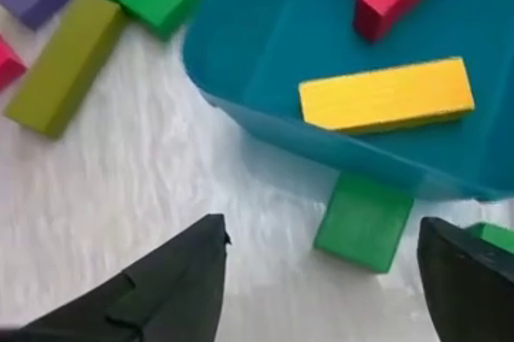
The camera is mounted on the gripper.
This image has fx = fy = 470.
1. Where does the teal tray at (506,92) sit laterally compared with the fingertips?
Looks like 92 mm right.
2. Based on the wrist camera, what up or down move of the end effector aligns it with the teal tray at (506,92)?
A correction of 12 mm up.
3. Going 200 mm along the direction the fingers point: short of the teal tray at (506,92) still?
no
